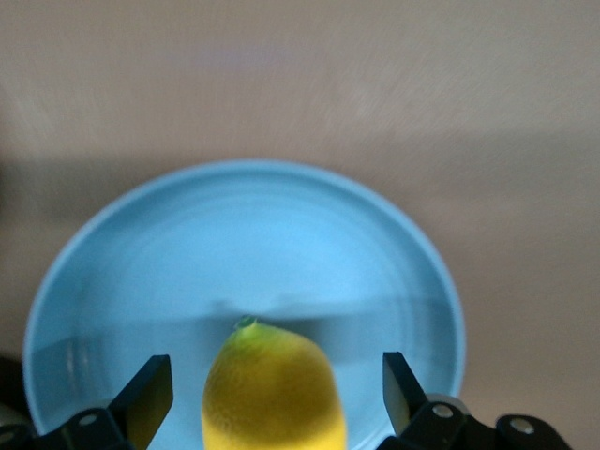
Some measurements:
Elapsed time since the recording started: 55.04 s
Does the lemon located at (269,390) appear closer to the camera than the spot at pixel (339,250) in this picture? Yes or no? yes
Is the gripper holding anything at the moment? No, its jaws are open
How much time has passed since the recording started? 55.04 seconds have passed since the recording started.
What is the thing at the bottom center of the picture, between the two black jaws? A yellow lemon
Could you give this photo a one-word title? Reaching
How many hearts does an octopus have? Three hearts
